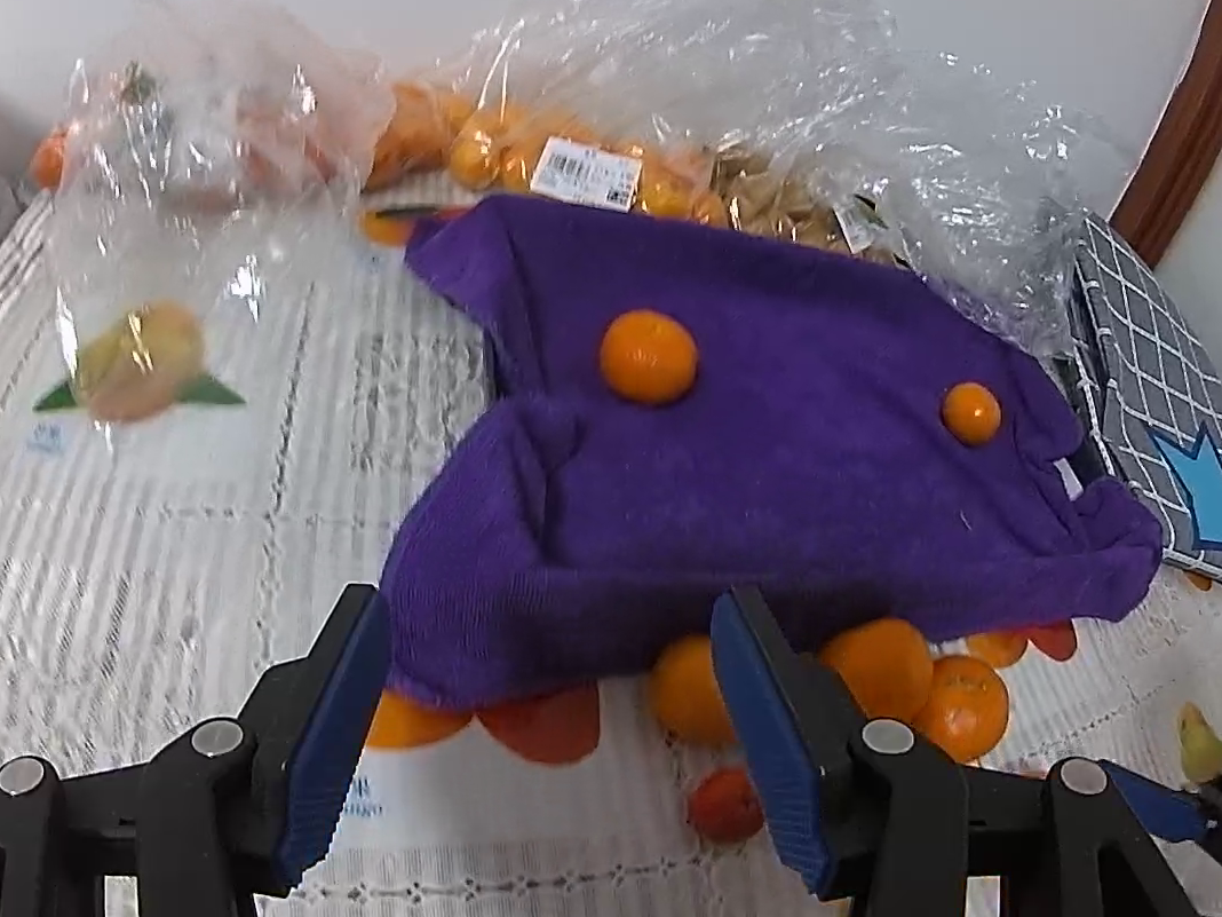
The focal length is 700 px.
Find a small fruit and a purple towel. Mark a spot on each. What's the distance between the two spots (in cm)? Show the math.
Small fruit: at (649, 352), depth ≈ 27.8 cm
Purple towel: at (585, 527), depth ≈ 24.4 cm
Gap in the image plane ≈ 7.0 cm
Depth gap = 27.8 - 24.4 = 3.4 cm
Total distance = √(gap in the image plane² + depth gap²) = √(7.0² + 3.4²) = 7.8 cm
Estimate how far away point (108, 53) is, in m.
0.27
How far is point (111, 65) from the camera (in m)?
0.27
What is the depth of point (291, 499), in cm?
22.8
